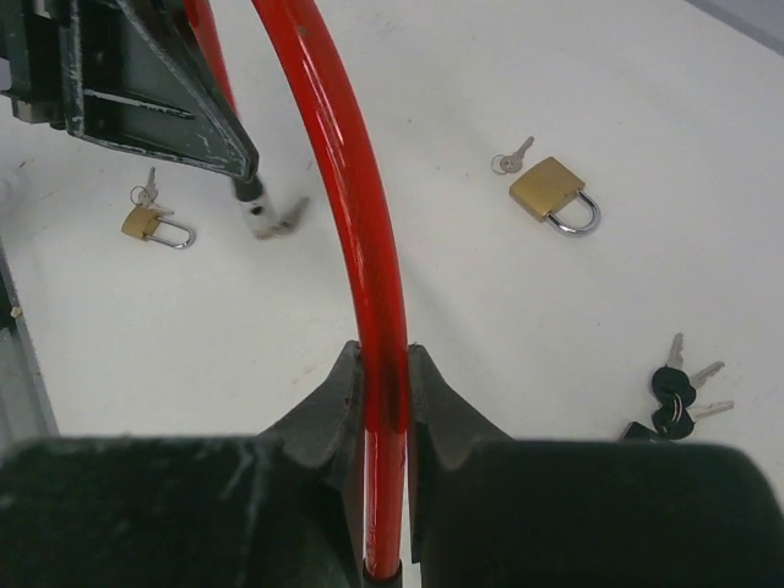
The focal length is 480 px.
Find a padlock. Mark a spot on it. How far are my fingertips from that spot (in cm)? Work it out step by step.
Where the fingertips would meet: at (389, 354), depth ≈ 14.9 cm
Padlock: at (548, 186), depth ≈ 38.8 cm
Ahead = object depth - fingertip depth = 38.8 - 14.9 = 23.9 cm
Right of the fingertips ≈ 12.7 cm
Down from the fingertips ≈ -10.8 cm
Total distance = √(ahead² + right² + down²) = √(23.9² + 12.7² + (-10.8)²) = 29.1 cm
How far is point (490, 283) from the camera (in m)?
0.38
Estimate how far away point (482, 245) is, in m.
0.40
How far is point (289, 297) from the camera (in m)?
0.41
